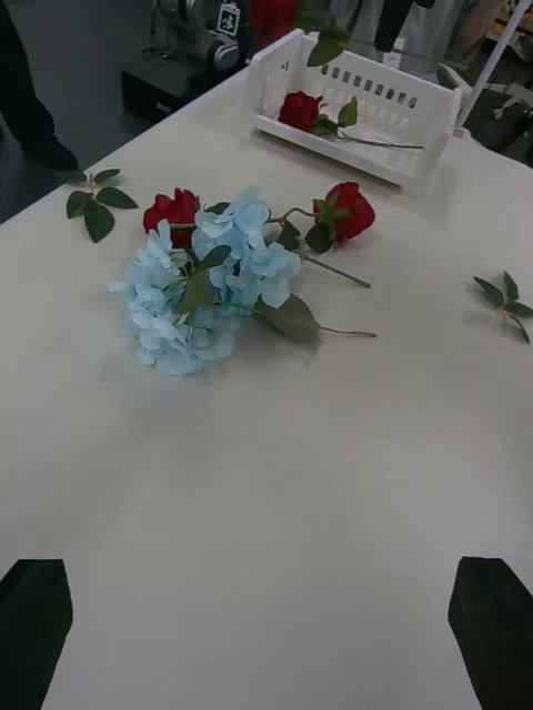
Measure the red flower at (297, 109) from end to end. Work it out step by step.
Real size ≈ 6.8 cm
Edges: (283, 105), (318, 115)
Size in the image = √((318 - 283)² + (115 - 105)²) = 36 px
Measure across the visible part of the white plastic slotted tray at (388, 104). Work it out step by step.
Real size ≈ 36.6 cm
Edges: (249, 69), (445, 144)
Size in the image = √((445 - 249)² + (144 - 69)²) = 210 px
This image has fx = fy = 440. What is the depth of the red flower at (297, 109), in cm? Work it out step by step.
Distance from the camera = focal length · real size / size in the image = 440 · 6.8 / 36 = 83.1 cm
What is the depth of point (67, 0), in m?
3.04
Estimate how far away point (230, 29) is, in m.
1.86
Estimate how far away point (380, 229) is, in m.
0.71
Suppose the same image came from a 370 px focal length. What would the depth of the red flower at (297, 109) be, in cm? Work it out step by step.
Distance from the camera = focal length · real size / size in the image = 370 · 6.8 / 36 = 69.9 cm
